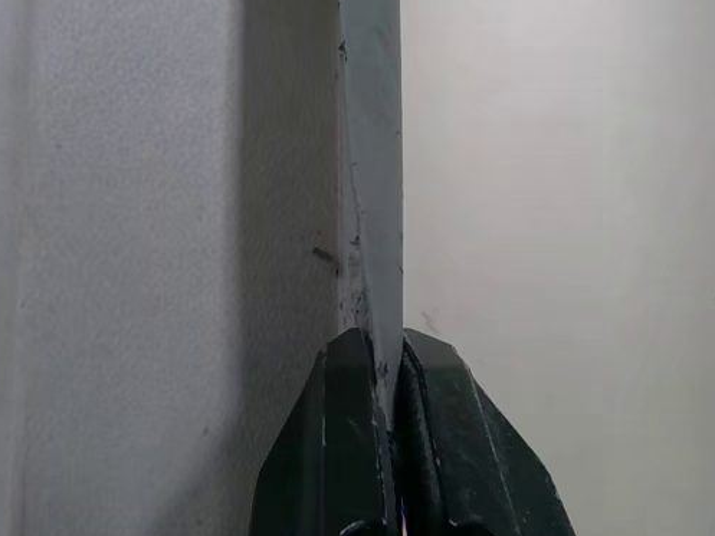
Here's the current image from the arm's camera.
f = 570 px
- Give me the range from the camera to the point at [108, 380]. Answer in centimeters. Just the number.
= 10.2
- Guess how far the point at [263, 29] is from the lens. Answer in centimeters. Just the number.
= 12.0
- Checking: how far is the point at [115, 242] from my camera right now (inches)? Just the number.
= 4.3
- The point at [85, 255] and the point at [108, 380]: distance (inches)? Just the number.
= 1.0
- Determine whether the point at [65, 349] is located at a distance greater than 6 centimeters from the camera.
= yes
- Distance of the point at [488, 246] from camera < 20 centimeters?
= yes
